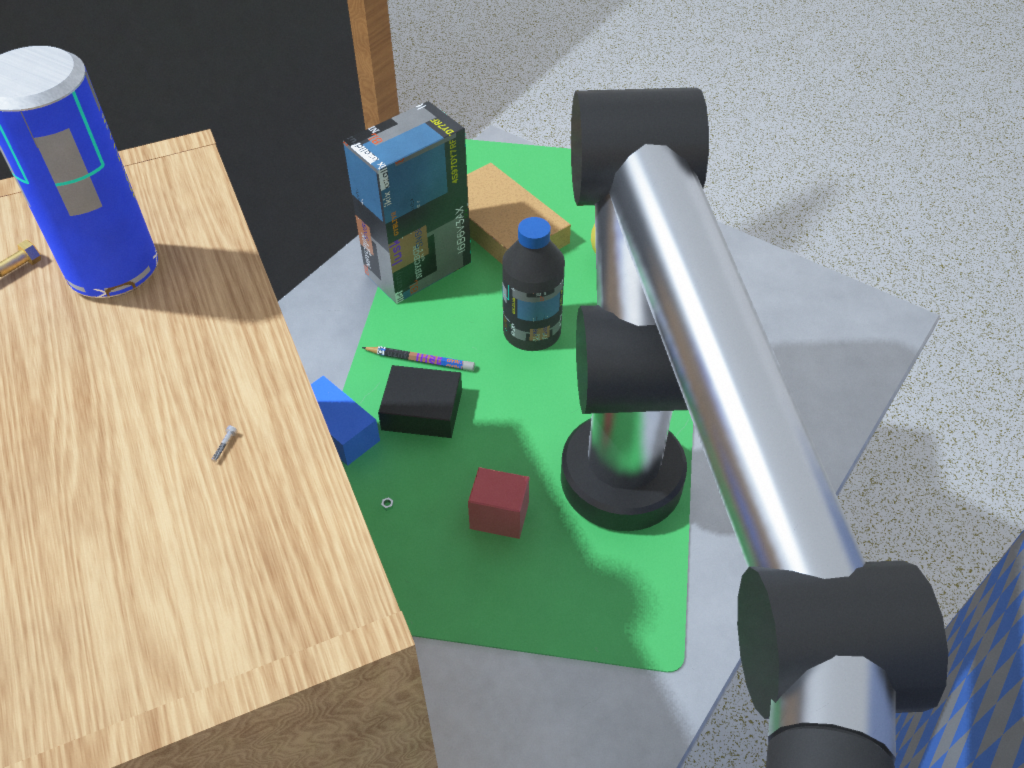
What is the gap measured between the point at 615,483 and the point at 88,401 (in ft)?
1.481

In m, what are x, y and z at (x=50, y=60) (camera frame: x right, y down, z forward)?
(-0.228, -0.160, 0.470)

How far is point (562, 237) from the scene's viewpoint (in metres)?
1.058

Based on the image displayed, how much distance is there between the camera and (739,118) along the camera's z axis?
257.4 cm

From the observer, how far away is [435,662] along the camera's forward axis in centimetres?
76.3

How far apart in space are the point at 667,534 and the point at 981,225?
184.1 cm

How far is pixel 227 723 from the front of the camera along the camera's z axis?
39.7 cm

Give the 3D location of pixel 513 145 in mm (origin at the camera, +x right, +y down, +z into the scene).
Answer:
(2, -299, 1192)

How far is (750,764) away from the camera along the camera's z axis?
1487 mm

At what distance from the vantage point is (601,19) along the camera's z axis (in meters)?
2.900

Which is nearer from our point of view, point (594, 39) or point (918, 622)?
point (918, 622)

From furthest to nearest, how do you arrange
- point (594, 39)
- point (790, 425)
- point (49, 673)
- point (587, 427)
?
point (594, 39) > point (587, 427) > point (790, 425) > point (49, 673)

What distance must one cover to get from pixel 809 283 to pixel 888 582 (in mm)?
564

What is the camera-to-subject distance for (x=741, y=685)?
1568 mm

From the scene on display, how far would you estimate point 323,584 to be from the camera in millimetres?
435

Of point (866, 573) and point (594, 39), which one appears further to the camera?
point (594, 39)

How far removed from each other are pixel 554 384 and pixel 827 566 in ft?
1.442

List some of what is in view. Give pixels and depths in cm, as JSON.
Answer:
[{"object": "can", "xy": [72, 172], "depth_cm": 48.3}, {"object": "bolt", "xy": [224, 442], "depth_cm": 48.2}]
